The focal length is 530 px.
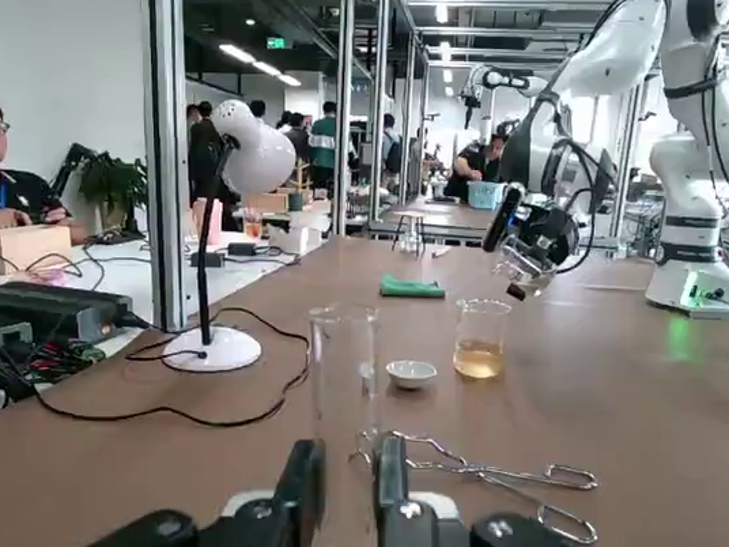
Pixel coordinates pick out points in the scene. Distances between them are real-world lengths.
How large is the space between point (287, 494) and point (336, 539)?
34mm

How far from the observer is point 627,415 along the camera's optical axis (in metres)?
0.64

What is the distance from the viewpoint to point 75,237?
1700mm

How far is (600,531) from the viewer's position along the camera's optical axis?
42.3cm

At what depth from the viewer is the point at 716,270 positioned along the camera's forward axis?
1.14 meters

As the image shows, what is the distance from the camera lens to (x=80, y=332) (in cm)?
79.3

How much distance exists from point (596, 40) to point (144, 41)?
0.69 m

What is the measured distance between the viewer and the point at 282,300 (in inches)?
43.65

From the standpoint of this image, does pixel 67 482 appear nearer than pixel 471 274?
Yes

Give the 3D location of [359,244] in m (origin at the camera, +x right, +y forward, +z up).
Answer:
(-0.016, 1.889, 0.103)

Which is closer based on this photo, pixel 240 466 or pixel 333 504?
pixel 333 504

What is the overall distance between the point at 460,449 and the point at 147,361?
18.07 inches

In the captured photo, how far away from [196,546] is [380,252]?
5.412ft

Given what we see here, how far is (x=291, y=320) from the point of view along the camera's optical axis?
38.15 inches

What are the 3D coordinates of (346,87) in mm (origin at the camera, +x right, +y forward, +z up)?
(-70, 2072, 716)

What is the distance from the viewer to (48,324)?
2.529 feet

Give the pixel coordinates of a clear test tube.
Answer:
(342, 399)

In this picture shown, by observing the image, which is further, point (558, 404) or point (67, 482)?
point (558, 404)
